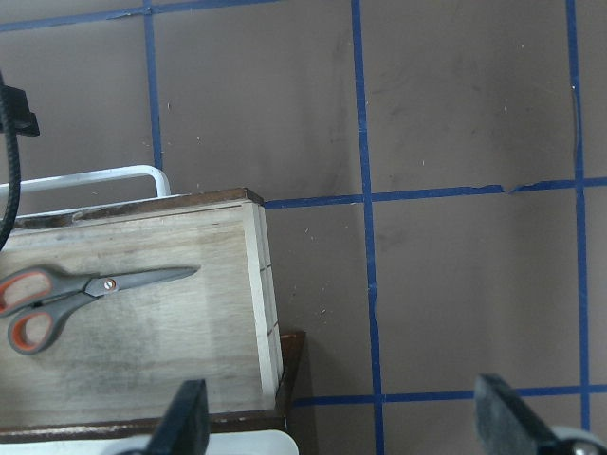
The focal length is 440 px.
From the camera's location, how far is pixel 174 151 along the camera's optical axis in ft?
1.713

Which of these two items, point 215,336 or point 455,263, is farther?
point 455,263

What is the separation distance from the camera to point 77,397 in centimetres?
40.8

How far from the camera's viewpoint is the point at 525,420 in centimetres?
11.4

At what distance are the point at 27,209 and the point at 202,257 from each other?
28.8 cm

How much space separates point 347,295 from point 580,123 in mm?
325

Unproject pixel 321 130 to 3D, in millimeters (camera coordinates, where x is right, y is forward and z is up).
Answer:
(20, 509, 114)

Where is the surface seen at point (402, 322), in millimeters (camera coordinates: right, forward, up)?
(115, 515, -110)

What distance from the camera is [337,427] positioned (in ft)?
1.726

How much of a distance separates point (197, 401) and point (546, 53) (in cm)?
52.8

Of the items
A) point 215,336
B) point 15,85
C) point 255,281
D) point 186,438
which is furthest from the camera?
point 15,85

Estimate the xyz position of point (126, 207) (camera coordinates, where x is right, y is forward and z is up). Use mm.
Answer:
(-141, 348, 17)

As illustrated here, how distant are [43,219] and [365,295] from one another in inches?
13.25

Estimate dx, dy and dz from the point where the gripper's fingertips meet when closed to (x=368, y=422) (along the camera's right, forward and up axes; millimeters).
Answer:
(64, 363, -172)

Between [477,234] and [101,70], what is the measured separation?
1.576 feet

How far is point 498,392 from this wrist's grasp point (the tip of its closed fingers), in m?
0.055

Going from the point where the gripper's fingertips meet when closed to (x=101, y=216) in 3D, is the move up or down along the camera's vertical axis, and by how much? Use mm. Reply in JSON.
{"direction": "up", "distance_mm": 68}

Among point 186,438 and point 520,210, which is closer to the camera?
point 186,438

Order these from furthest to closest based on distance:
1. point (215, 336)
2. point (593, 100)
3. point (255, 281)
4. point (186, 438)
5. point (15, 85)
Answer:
point (15, 85), point (593, 100), point (215, 336), point (255, 281), point (186, 438)

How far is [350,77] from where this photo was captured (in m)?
0.504

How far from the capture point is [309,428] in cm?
52.8

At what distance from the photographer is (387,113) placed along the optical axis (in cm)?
50.3

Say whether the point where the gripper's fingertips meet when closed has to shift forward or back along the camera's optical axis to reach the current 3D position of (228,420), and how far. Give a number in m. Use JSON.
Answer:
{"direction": "forward", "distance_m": 0.155}

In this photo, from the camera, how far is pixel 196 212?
0.369 m

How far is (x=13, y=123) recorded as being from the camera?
33.7 centimetres

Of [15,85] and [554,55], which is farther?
[15,85]

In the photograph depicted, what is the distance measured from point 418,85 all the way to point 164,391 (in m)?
0.415
